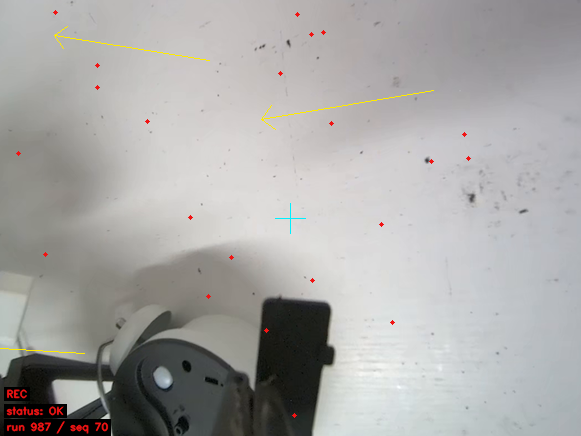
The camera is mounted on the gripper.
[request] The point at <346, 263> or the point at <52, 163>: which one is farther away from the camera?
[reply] point at <52, 163>
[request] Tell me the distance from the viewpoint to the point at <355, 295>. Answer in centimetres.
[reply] 22.2
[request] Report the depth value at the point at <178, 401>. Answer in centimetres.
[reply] 21.1
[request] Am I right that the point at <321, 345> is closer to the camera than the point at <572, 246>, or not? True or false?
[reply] True.
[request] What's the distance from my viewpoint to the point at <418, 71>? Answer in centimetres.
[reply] 19.0
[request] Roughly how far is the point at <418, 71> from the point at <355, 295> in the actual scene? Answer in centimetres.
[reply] 11.6
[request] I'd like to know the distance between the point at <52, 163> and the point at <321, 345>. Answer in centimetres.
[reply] 28.9
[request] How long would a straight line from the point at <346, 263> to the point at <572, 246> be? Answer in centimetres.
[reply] 10.0
